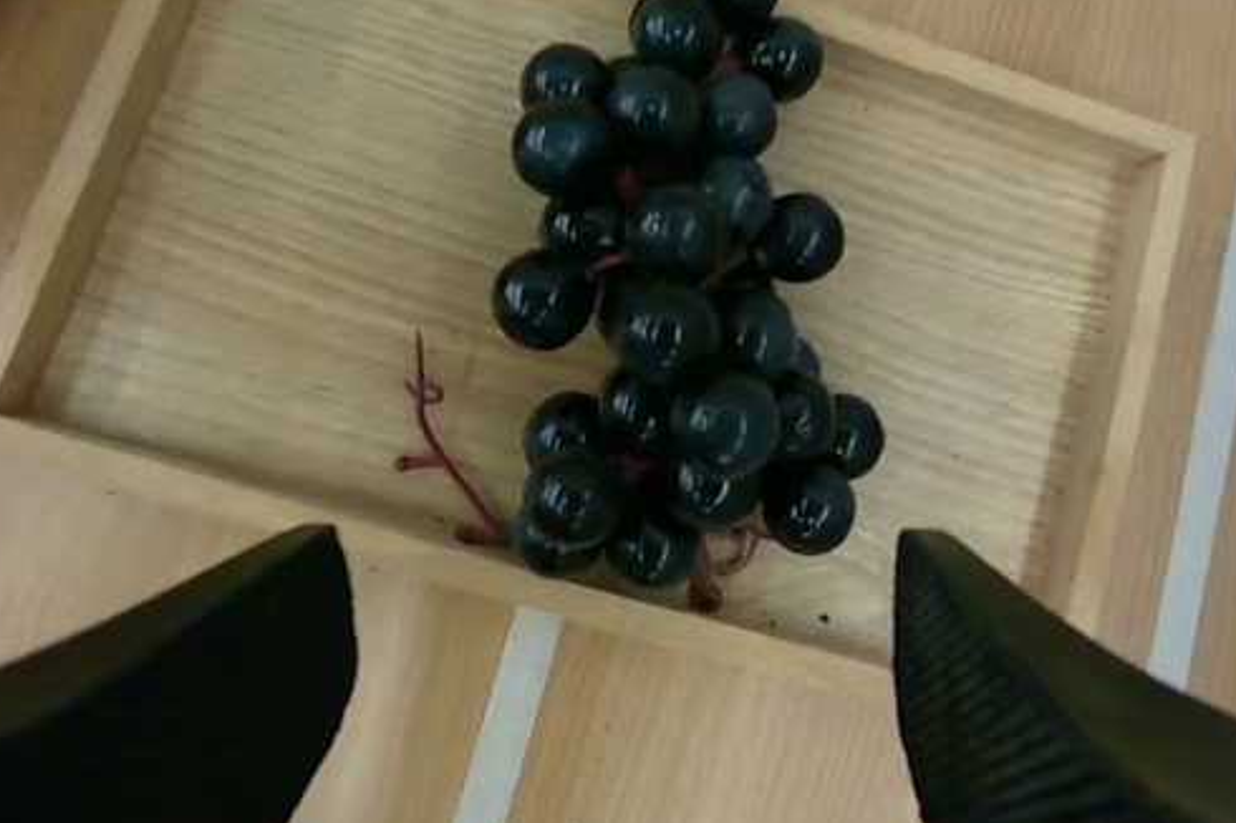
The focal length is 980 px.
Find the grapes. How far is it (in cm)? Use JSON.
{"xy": [674, 296], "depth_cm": 18.6}
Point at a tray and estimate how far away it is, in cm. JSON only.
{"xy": [248, 193], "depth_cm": 23.6}
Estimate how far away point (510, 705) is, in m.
0.236
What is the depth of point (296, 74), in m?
0.242
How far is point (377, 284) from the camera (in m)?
0.238
